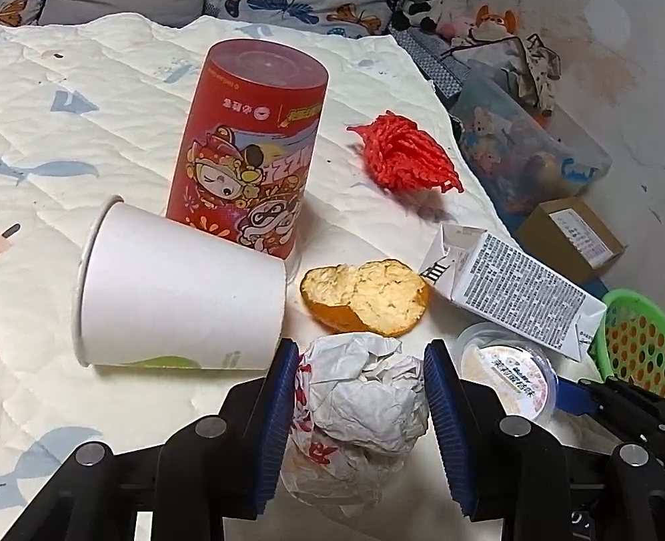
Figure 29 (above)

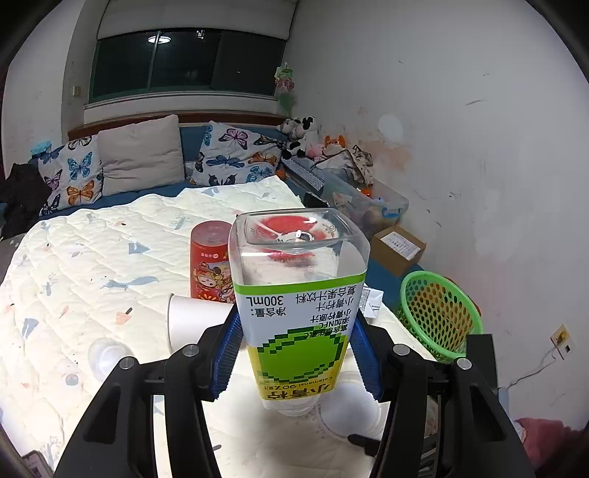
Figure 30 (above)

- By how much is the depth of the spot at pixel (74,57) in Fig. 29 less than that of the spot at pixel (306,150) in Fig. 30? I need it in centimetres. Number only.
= 120.7
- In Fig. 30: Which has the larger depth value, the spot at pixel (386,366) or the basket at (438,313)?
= basket at (438,313)
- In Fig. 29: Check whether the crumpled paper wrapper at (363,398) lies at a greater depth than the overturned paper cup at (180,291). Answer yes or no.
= no
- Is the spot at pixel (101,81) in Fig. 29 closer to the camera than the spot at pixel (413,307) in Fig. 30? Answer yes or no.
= yes
